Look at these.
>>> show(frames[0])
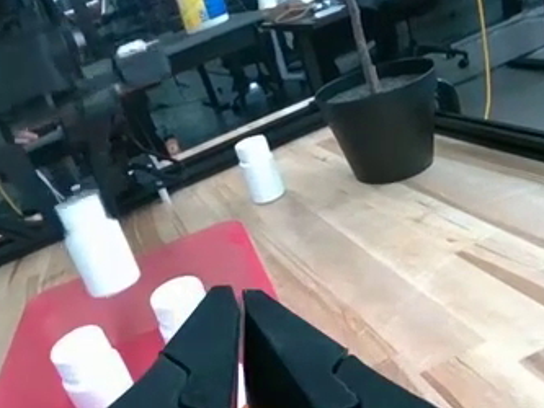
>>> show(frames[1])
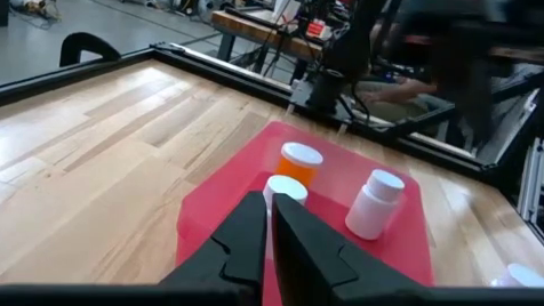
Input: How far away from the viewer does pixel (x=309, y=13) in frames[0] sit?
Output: 2887 millimetres.
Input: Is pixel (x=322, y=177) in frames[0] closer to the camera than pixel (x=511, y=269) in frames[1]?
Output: No.
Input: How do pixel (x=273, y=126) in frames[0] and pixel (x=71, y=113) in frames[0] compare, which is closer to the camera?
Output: Pixel (x=71, y=113) in frames[0].
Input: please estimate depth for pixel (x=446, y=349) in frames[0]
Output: 331 millimetres.
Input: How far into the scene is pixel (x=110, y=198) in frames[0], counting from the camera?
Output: 364 millimetres.
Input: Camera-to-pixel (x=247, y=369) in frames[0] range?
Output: 90 millimetres.
